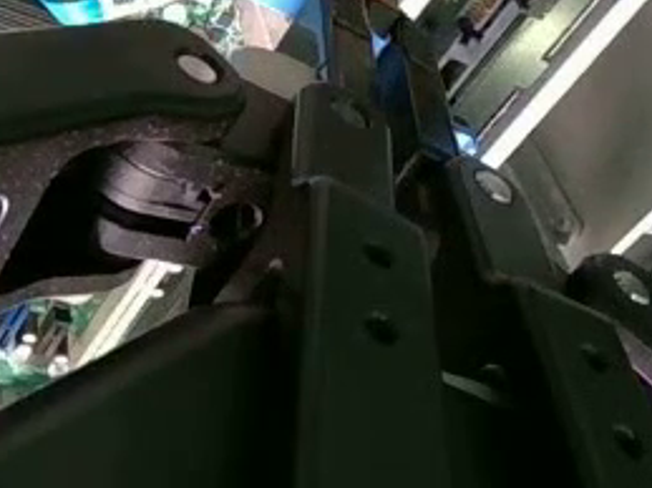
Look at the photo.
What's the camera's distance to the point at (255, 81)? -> 4.8 in
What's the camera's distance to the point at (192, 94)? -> 4.2 in
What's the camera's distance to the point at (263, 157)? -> 4.5 in
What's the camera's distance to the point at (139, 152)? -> 4.1 in
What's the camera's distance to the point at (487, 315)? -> 4.2 in
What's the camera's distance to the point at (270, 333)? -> 3.6 in
